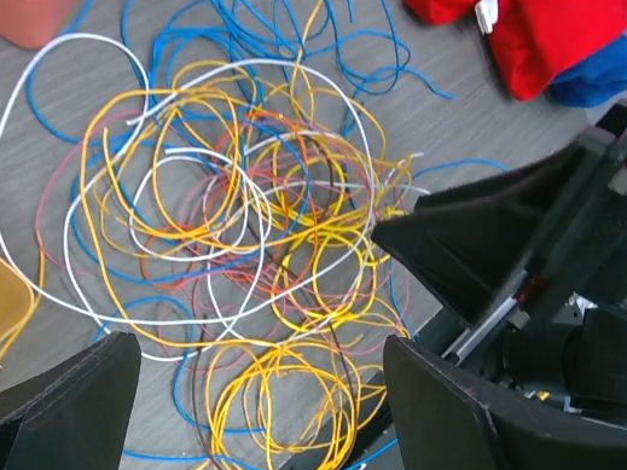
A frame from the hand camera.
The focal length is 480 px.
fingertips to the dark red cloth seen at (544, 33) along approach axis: 342 millimeters
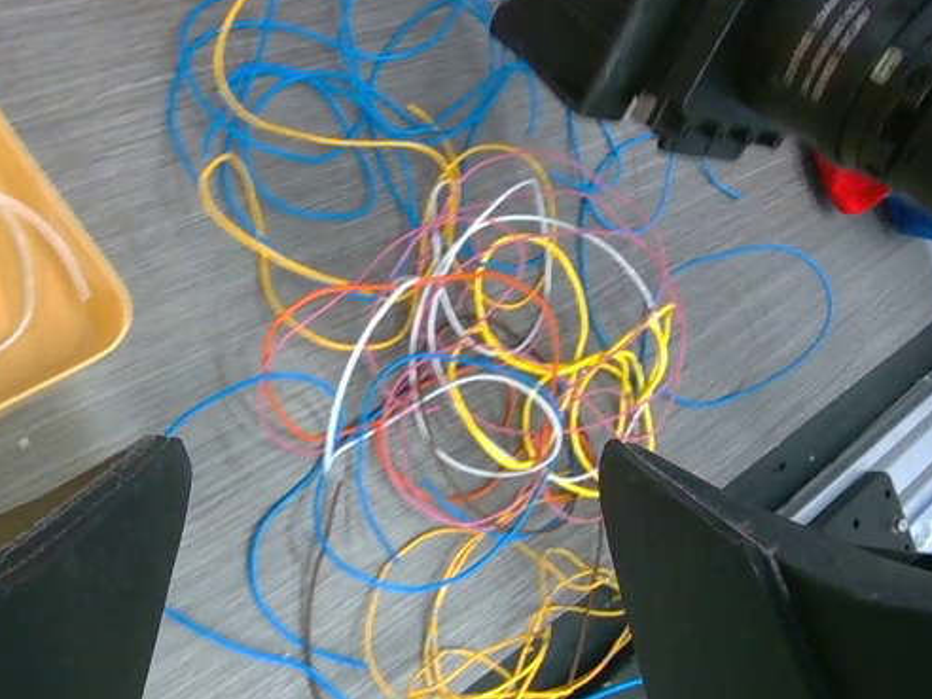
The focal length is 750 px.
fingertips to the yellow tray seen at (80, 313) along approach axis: 98 millimeters
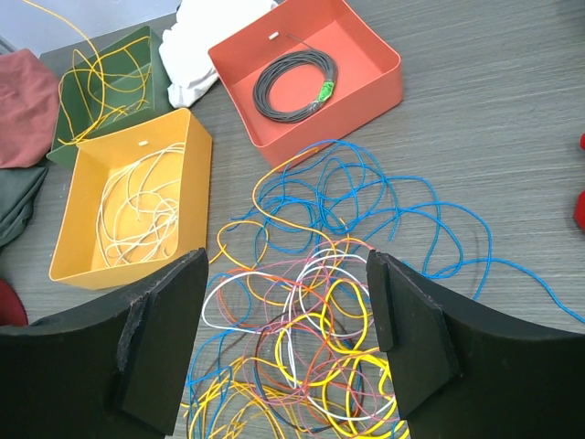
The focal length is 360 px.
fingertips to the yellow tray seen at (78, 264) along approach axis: 165 millimeters
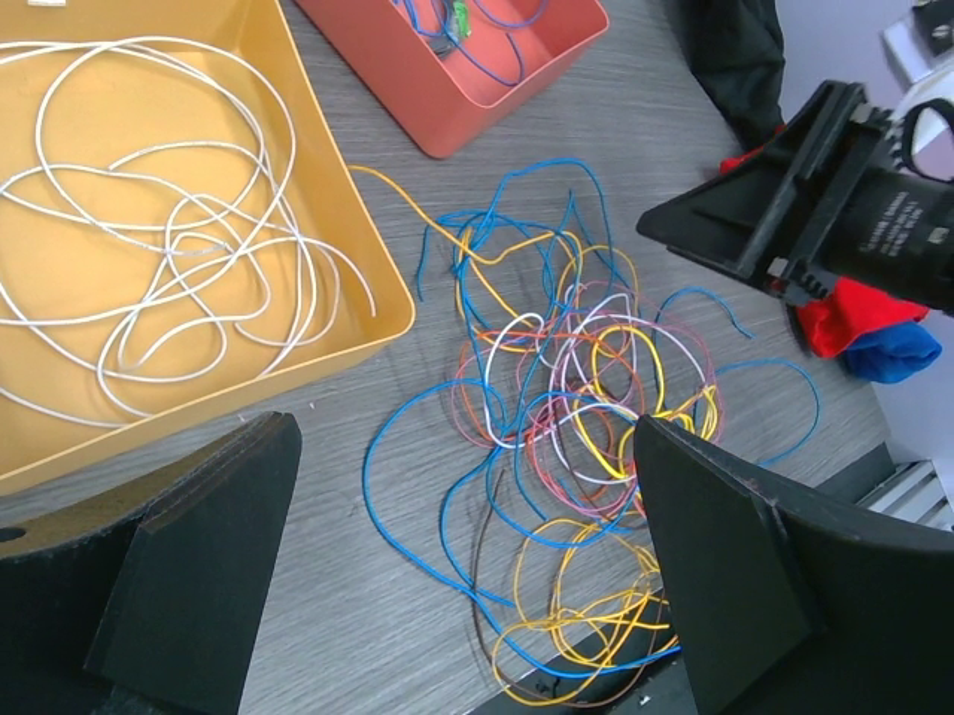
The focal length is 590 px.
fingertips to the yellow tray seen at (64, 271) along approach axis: 110 millimeters
